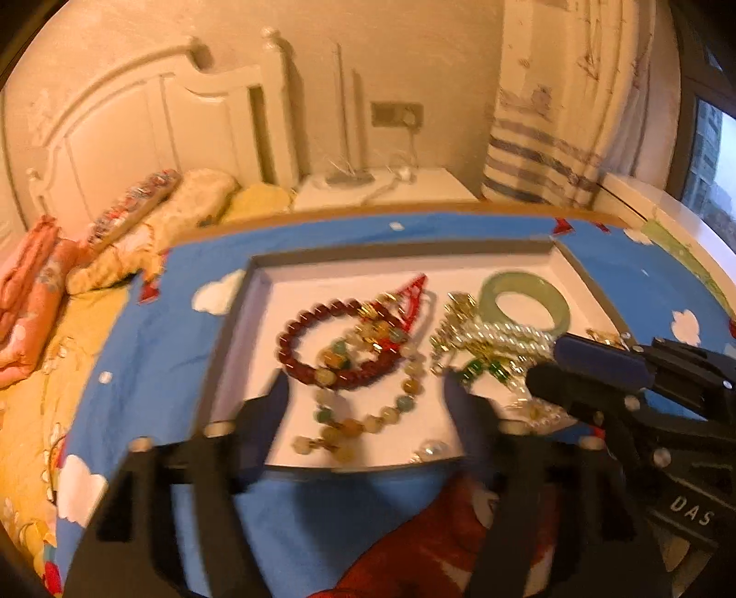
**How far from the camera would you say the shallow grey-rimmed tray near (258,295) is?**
About 22.2 centimeters.

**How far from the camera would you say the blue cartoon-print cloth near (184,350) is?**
About 19.0 centimeters.

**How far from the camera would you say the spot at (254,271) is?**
About 22.5 centimeters.

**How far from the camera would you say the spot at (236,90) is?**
About 63.9 centimeters.

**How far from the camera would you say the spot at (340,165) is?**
About 89.8 centimeters.

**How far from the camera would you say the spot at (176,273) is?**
About 26.3 centimeters.

